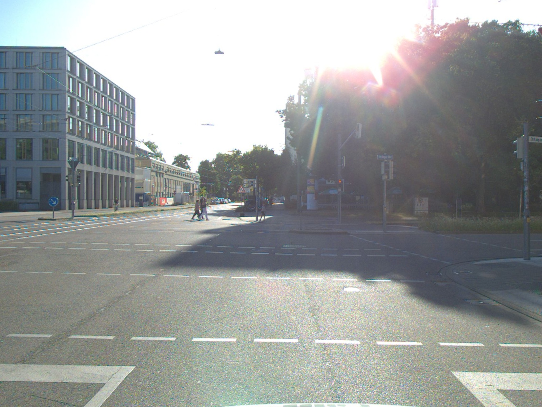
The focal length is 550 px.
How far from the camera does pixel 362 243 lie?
20125mm

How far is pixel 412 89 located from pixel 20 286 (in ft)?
130

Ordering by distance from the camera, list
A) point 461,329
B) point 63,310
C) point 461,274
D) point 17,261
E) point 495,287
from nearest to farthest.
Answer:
1. point 461,329
2. point 63,310
3. point 495,287
4. point 461,274
5. point 17,261

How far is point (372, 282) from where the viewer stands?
36.2ft

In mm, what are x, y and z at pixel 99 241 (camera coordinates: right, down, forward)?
(-6020, 1267, 19572)

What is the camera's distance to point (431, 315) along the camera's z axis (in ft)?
25.5

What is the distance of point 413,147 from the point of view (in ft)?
141

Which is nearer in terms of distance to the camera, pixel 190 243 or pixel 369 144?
pixel 190 243

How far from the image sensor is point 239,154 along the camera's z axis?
79267mm

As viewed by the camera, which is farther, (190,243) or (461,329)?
(190,243)

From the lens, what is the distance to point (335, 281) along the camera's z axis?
10832 millimetres

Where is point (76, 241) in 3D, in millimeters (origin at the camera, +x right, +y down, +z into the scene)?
(-6790, 1269, 19515)

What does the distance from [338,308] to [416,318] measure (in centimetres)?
124

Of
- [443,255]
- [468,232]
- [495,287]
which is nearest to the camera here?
[495,287]

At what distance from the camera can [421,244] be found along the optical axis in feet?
64.0

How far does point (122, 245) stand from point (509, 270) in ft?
39.7

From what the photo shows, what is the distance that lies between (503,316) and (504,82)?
131ft

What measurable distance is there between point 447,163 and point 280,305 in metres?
38.7

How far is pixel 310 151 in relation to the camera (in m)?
48.3

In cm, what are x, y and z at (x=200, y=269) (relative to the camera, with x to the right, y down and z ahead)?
(-160, 144, 1264)

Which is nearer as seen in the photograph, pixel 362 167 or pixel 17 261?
pixel 17 261

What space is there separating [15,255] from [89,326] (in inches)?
357

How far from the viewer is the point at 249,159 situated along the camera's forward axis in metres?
77.5
